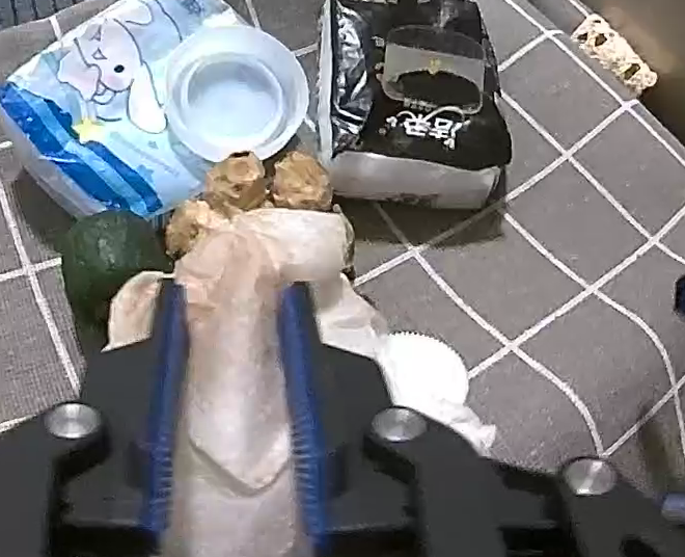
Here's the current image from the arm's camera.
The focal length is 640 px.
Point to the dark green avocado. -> (114,257)
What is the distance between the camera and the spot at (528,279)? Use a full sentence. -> Along the camera's viewing axis, the spot at (528,279) is 17.7 cm out.
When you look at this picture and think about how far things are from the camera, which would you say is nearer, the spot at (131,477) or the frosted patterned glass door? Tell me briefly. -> I can't see the frosted patterned glass door here.
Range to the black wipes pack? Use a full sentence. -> From the lens, the black wipes pack is about 16.6 cm away.
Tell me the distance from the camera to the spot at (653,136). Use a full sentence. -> Seen from the camera, the spot at (653,136) lies at a depth of 20.0 cm.
